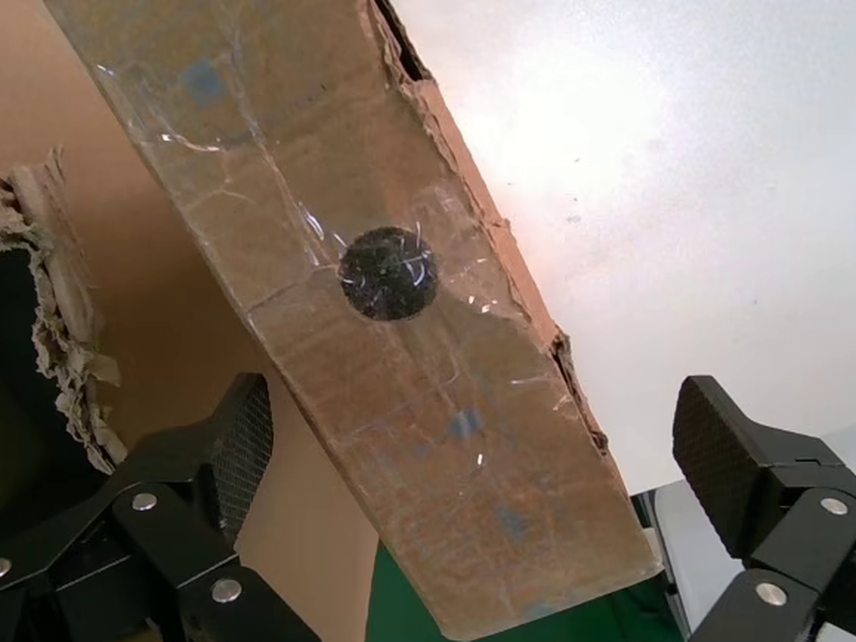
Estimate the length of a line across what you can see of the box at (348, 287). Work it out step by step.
Physical size: about 5.5 cm
Edges: (260, 343), (489, 199)
Size in the image = sqrt((489 - 260)^2 + (343 - 199)^2) = 271 px
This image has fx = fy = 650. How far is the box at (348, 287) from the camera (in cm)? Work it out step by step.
Depth = focal length * physical size / size in the image = 650 * 5.5 / 271 = 13.2 cm
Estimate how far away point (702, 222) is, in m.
0.344
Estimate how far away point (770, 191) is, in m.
0.335
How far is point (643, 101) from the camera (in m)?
0.321
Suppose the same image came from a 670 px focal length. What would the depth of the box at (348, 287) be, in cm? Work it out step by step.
Depth = focal length * physical size / size in the image = 670 * 5.5 / 271 = 13.6 cm
